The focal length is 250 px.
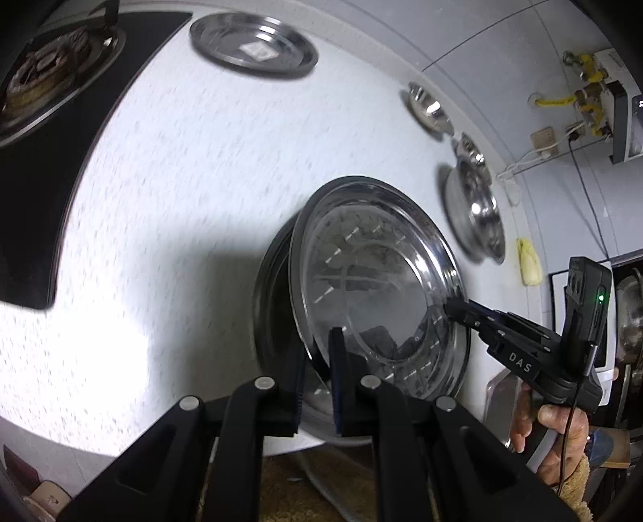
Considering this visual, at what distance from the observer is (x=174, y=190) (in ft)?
0.468

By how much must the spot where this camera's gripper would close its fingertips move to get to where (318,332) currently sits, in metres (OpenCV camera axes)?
(0.000, -0.002, -0.006)

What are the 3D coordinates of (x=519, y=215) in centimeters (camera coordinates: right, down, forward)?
(69.0, -18.7, 63.2)

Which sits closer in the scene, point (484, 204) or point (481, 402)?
point (481, 402)

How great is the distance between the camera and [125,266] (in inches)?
4.65

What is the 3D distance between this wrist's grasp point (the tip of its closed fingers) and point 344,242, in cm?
6.0

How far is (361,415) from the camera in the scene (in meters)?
0.066

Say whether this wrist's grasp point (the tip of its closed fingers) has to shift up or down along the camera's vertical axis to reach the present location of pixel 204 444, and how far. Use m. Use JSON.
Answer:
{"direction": "down", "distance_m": 0.019}

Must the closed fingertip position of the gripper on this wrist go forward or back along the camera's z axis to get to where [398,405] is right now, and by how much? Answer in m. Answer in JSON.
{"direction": "back", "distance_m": 0.066}

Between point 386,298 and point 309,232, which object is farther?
point 386,298

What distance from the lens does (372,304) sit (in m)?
0.156

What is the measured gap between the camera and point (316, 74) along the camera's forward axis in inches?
9.74

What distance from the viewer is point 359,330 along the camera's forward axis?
14.4 cm

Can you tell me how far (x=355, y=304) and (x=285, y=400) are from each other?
8.6 centimetres

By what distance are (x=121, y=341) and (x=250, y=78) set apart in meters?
0.261

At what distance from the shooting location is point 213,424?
0.202ft

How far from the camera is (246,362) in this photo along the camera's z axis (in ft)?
0.490

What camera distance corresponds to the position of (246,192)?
0.172m

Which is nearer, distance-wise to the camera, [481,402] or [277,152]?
[277,152]

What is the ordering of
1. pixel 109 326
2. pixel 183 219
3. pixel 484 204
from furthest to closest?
pixel 484 204 > pixel 183 219 > pixel 109 326

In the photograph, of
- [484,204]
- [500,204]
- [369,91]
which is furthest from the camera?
[500,204]

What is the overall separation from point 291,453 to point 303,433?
20 millimetres

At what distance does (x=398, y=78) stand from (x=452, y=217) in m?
0.318

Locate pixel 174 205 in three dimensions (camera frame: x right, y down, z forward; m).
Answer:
(-0.097, -0.043, 0.141)

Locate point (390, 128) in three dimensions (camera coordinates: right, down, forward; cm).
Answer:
(10.1, -20.1, 30.0)

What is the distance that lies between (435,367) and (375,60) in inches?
19.68

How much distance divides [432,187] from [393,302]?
236mm
